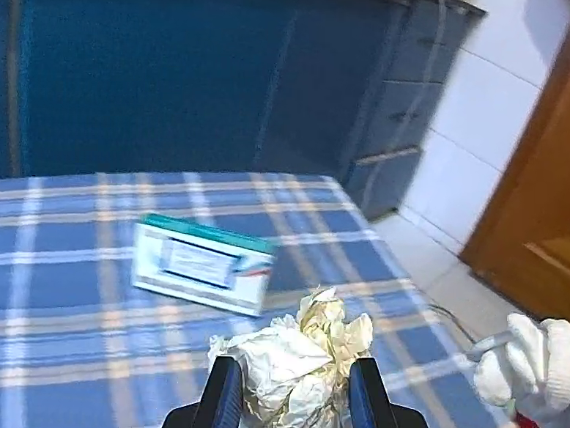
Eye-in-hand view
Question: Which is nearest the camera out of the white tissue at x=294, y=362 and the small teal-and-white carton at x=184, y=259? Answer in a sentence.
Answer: The white tissue sits closer.

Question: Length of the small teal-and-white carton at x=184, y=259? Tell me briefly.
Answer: Somewhere around 9.1 centimeters.

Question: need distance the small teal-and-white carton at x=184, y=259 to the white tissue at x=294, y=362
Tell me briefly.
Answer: Straight line: 18.7 centimeters.

